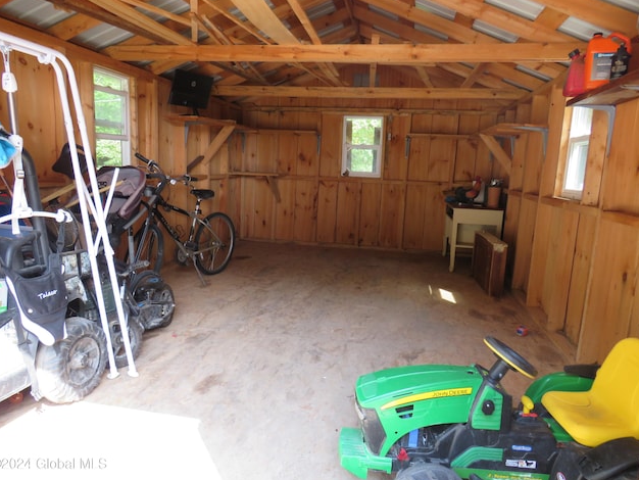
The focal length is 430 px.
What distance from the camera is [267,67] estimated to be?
20.0ft

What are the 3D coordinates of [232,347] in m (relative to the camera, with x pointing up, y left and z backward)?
(-0.79, 0.64, -3.18)

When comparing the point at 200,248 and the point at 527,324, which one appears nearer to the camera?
the point at 527,324

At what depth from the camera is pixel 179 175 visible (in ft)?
17.9

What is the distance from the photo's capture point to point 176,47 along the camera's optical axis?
398cm

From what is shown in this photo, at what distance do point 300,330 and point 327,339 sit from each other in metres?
0.28

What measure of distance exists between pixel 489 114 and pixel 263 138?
11.9 feet

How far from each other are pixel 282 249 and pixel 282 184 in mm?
1255

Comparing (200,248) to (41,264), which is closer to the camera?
(41,264)

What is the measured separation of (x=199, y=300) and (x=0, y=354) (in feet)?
7.19

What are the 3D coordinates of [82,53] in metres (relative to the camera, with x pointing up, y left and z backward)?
(1.60, 2.04, -3.73)

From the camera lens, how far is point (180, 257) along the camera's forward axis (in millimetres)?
4844

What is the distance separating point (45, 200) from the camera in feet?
9.92

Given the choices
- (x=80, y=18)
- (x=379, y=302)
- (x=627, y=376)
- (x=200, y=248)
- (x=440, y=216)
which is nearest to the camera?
(x=627, y=376)

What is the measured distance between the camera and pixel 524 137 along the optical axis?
4975 millimetres

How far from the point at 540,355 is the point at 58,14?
440 centimetres

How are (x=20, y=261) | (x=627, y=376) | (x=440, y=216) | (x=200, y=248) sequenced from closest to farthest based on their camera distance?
(x=627, y=376)
(x=20, y=261)
(x=200, y=248)
(x=440, y=216)

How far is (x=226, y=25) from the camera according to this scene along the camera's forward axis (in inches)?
177

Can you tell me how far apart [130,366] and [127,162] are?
2.58 m

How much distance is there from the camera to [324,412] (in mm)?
2379

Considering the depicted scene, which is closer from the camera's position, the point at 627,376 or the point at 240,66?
the point at 627,376

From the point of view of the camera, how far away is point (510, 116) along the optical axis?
6.18 metres

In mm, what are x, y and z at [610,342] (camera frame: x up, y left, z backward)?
(-604, -1714, -2564)
